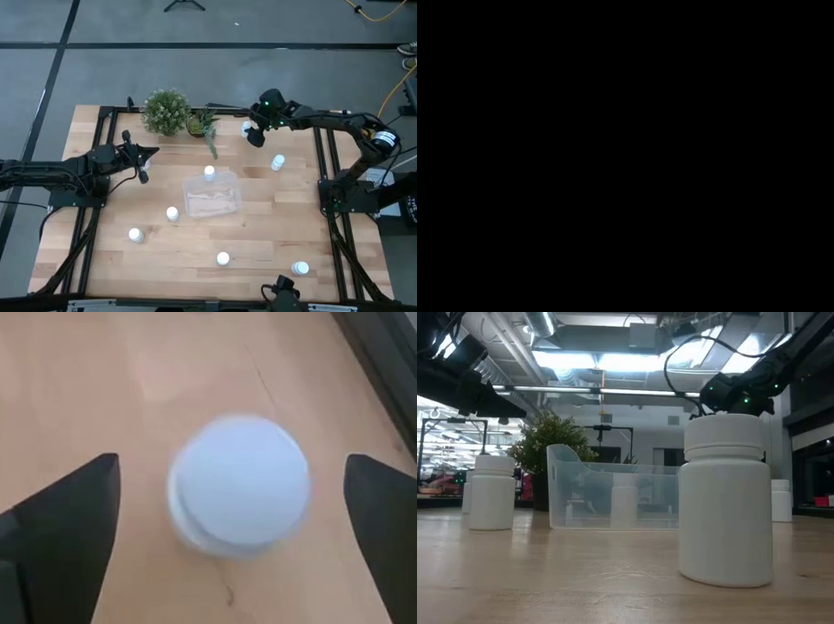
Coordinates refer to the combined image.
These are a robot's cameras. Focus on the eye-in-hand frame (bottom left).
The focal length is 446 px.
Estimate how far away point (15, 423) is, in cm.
19.0
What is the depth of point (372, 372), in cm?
20.3
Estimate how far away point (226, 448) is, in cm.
12.2
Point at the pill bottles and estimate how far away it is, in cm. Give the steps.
Pixel: (241, 482)
Opposite edges: (238, 415), (238, 557)
Apparent size = 557 - 415 = 142 px
True size ≈ 3.9 cm
Distance from the camera = focal length * true size / apparent size = 446 * 3.9 / 142 = 12.2 cm
